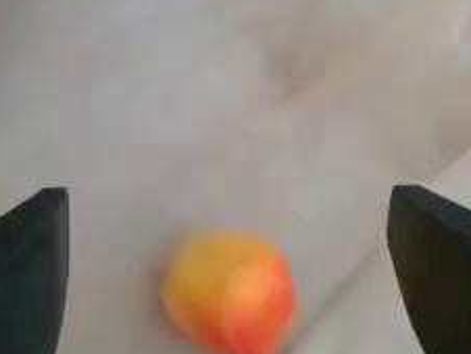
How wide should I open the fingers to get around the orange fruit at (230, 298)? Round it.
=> 3 cm.
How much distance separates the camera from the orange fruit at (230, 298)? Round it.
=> 15 cm.
